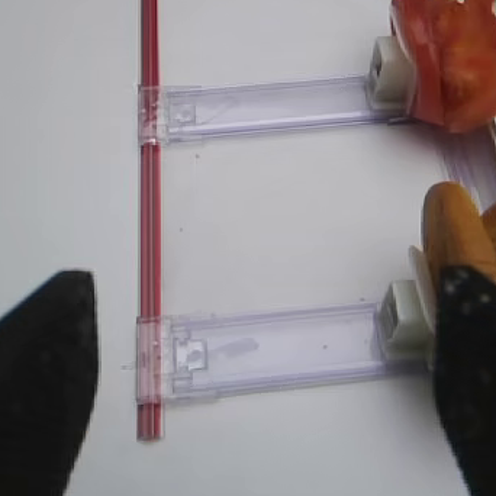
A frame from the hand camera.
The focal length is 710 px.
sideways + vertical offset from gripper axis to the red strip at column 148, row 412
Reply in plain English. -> You'd go 5.0 cm to the left and 15.3 cm down.
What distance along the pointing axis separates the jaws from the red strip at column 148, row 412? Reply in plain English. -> Estimated 15.2 cm.
